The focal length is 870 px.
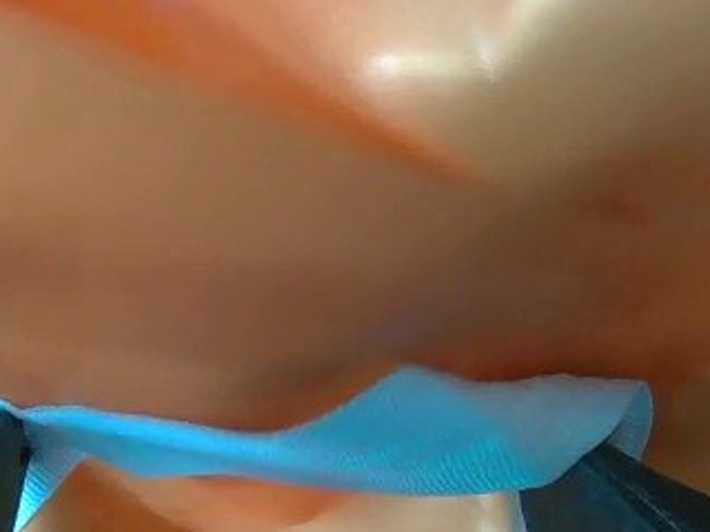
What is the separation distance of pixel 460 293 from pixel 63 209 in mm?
66

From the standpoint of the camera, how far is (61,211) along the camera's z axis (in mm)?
142

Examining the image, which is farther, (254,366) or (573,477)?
(254,366)

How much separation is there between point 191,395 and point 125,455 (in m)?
0.017

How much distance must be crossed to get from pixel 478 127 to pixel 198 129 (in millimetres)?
43

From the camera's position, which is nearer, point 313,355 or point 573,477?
point 573,477

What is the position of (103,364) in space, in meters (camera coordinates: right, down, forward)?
(-0.046, 0.018, 0.156)

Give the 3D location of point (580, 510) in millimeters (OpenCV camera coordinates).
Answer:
(30, 33, 116)

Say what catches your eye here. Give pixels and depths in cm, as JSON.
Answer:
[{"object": "ribbon", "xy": [318, 440], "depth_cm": 13.0}]

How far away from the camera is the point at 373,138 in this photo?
13.5 cm

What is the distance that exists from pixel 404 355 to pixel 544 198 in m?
0.036

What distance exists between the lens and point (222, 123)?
0.447 feet

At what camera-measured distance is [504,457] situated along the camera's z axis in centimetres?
12.7

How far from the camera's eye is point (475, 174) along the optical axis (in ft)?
0.433

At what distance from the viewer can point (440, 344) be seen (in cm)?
14.6

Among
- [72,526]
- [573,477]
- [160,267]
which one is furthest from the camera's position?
[72,526]

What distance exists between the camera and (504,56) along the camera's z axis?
0.125 metres

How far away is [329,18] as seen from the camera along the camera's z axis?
0.134 meters
